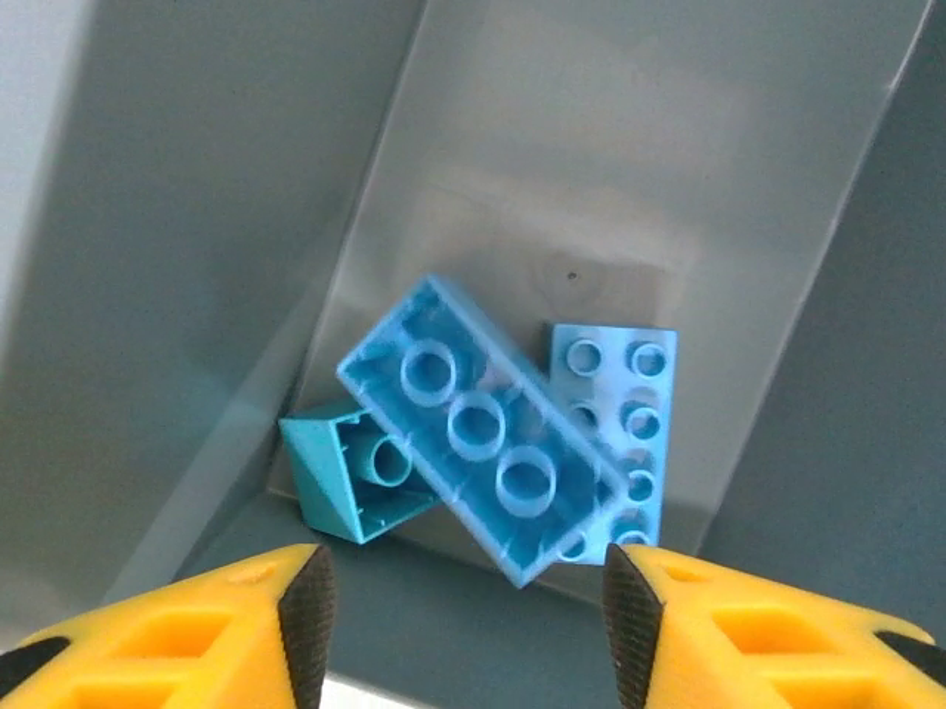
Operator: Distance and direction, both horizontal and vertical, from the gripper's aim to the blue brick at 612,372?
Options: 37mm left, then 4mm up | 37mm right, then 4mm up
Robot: 37mm right, then 4mm up
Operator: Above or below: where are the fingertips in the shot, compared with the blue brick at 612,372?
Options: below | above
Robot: below
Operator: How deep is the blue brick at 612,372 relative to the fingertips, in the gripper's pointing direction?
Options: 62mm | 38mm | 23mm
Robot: 62mm
